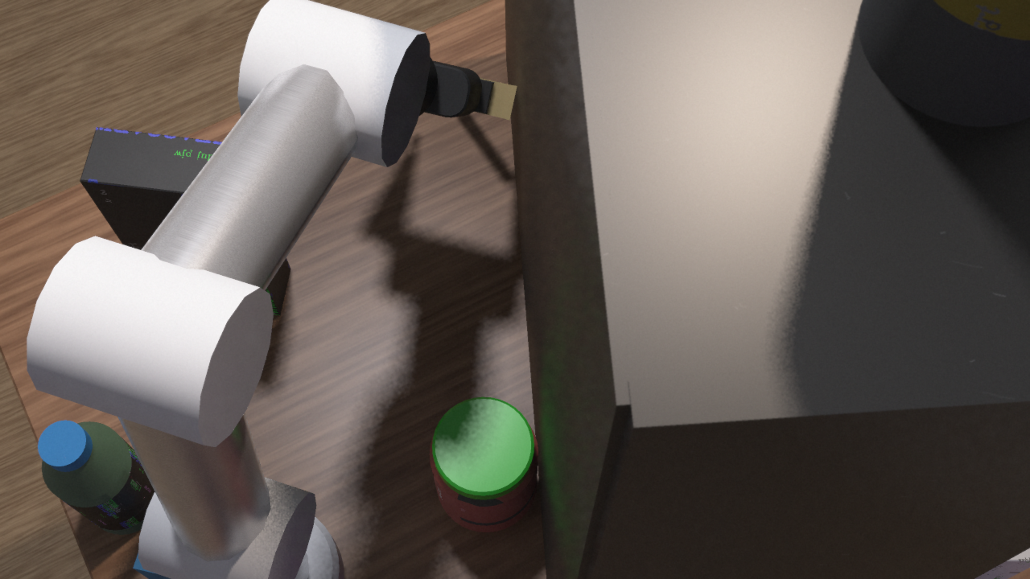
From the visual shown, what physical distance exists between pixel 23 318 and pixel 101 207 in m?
0.194

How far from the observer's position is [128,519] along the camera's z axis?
0.877 m

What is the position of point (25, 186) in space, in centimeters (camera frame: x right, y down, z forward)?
(-78.1, -16.4, 200.5)

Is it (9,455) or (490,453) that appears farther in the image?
(9,455)

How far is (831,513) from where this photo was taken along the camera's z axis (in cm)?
40.6

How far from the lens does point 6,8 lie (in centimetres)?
214.1

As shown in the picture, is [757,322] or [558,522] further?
[558,522]

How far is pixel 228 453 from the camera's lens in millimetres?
615

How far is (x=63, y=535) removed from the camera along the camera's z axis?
1.783 m

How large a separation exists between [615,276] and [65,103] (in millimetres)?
1931

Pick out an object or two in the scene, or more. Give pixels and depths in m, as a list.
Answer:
- jar (484,464): 0.819 m

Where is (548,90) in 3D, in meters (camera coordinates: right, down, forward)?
(0.013, -0.079, 0.499)

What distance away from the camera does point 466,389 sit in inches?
37.33

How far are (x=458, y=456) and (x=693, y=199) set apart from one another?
517mm

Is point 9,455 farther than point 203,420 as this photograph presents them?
Yes

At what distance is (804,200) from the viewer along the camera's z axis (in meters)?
0.328

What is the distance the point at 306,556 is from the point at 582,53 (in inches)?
23.19

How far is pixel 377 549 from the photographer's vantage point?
0.901 meters
